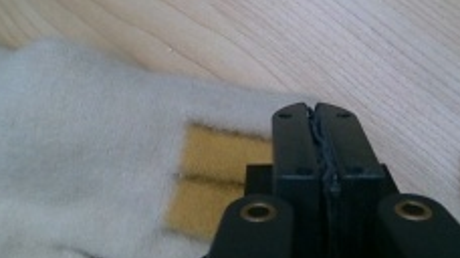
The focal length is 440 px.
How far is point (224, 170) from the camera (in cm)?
15.4
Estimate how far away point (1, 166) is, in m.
0.161
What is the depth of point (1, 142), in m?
0.159
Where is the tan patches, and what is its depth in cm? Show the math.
Position in the image: (212, 174)
Opposite edges: (204, 241), (232, 131)
Span in the image = √((232 − 204)² + (241 − 131)²) = 114 px
Physical span ≈ 4.0 cm
Distance = focal length × physical span / span in the image = 440 × 4.0 / 114 = 15.4 cm
